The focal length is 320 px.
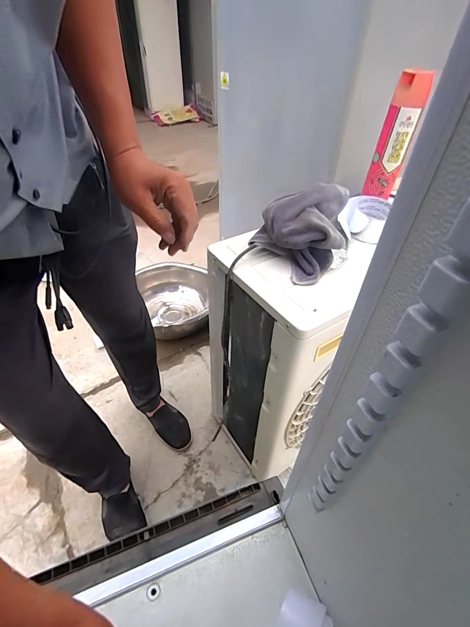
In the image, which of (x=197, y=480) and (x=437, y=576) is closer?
(x=437, y=576)

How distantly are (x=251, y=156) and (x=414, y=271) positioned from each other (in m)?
1.100

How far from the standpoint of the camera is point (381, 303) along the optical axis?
221 millimetres

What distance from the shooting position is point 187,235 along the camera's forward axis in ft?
1.343

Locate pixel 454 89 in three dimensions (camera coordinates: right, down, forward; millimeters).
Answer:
(101, -103, 145)

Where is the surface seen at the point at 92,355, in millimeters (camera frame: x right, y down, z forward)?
(-607, 177, 1340)

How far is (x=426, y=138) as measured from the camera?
16.4 centimetres

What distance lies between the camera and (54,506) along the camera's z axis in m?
0.931

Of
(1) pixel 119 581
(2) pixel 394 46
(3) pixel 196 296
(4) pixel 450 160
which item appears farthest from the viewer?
(3) pixel 196 296

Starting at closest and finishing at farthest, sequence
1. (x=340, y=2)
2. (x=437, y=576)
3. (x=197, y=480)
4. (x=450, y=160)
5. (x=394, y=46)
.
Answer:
(x=450, y=160) → (x=437, y=576) → (x=394, y=46) → (x=340, y=2) → (x=197, y=480)

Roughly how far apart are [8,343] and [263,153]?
0.983m

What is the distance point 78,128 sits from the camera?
0.458 meters

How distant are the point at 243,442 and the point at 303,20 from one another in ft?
3.734

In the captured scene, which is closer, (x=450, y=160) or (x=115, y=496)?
(x=450, y=160)

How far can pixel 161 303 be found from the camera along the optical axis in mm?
1584

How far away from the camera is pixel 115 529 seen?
0.858 m

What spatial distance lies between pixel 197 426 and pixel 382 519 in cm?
72.7

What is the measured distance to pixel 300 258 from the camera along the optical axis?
0.593 m

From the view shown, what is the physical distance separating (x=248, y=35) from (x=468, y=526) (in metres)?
1.202

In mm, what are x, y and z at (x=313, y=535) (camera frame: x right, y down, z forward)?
(139, 393, 557)

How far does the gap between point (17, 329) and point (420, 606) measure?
681 millimetres

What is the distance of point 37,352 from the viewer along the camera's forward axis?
0.535 meters
